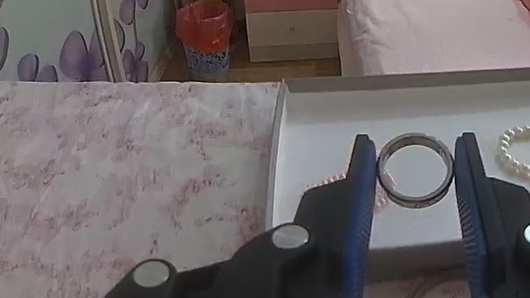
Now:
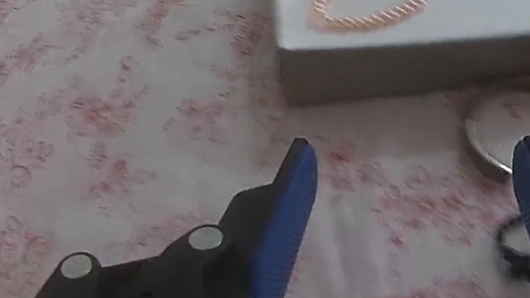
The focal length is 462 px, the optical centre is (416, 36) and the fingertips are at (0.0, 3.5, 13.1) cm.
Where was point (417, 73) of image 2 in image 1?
[372, 269]
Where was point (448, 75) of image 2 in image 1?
[405, 268]
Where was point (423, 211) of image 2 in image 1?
out of view
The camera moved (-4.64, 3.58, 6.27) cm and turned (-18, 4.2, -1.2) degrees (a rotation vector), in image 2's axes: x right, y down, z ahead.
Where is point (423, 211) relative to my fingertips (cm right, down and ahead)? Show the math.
Same point in image 1: out of view, so can't triangulate
Depth ≈ 17.1 cm
Right of the camera ≈ 0.3 cm
Down from the camera ≈ 6.8 cm
From the fingertips = (right, down, depth) - fingertips = (0.3, 6.8, 17.1) - (0.0, 3.5, 13.1) = (0.3, 3.3, 4.0) cm
If I closed now, would that point be between the fingertips? no
